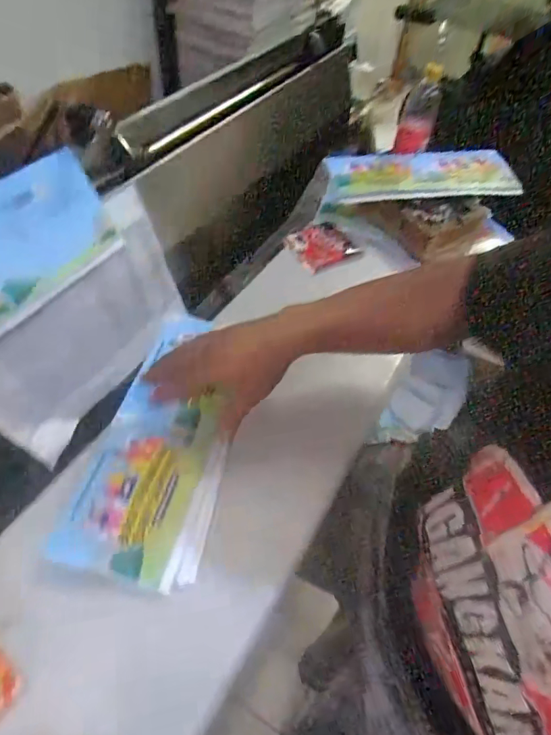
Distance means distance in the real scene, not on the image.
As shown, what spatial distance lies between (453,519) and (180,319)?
39.8 cm

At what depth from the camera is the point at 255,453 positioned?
1.998 feet

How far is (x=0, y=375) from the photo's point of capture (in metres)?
0.49

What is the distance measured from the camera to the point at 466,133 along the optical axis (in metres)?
0.82

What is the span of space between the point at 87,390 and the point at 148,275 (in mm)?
176

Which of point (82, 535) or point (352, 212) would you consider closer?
point (82, 535)

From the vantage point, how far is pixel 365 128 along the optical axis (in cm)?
193.5

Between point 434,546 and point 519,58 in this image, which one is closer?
point 434,546

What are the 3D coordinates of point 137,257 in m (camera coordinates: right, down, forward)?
(-0.183, -0.145, 0.630)

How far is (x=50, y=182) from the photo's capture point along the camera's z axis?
0.50m

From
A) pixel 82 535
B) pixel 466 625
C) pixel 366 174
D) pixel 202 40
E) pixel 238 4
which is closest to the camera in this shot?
pixel 466 625

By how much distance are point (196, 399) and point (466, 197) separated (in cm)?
56.5

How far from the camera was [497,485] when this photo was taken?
0.31 metres

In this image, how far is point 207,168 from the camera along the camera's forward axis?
2.341 feet

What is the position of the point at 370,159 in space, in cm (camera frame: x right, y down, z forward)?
(15.3, -33.5, 76.5)

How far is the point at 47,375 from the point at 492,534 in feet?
1.59

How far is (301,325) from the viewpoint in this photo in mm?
514

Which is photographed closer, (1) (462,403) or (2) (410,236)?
(1) (462,403)

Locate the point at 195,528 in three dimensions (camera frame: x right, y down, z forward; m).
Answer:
(-0.077, 0.155, 0.457)

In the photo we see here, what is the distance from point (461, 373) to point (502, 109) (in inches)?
20.86

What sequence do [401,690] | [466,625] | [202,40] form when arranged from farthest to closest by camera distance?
[202,40], [401,690], [466,625]

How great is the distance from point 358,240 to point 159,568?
55.0cm

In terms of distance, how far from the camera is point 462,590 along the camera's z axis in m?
0.36
